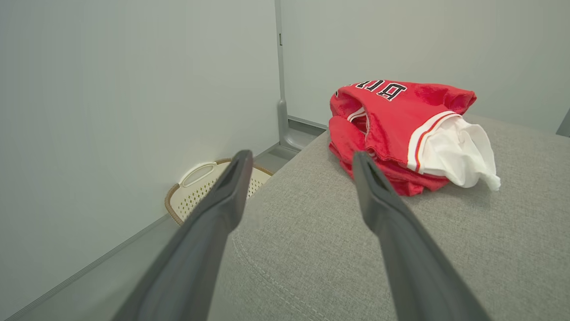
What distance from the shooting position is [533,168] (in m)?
0.29

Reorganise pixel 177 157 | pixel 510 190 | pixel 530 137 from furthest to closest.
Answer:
pixel 177 157
pixel 530 137
pixel 510 190

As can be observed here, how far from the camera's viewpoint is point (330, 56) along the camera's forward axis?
0.87 metres

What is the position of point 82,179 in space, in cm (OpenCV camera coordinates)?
(-39.2, 3.7, 47.2)

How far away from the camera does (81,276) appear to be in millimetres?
544

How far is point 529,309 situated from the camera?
182 mm

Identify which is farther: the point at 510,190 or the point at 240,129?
the point at 240,129

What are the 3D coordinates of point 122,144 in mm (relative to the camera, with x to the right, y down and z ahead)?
(-335, -34, 503)

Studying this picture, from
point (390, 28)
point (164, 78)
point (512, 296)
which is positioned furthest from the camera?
point (390, 28)

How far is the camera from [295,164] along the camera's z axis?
1.180ft

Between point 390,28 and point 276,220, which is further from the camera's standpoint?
point 390,28

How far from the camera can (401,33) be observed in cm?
70.3

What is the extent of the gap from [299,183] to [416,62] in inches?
25.63

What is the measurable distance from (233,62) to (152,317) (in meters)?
0.66

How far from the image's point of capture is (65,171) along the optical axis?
44.5 centimetres

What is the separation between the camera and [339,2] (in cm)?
76.0

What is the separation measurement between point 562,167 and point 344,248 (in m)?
0.32

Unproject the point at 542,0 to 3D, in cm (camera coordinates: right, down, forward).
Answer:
(61.0, -37.8, 49.0)

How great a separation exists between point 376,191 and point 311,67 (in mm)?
949

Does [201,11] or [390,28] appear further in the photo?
[390,28]

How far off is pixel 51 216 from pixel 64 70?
0.887 feet

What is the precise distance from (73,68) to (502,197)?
25.70 inches

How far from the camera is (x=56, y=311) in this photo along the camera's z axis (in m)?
0.49
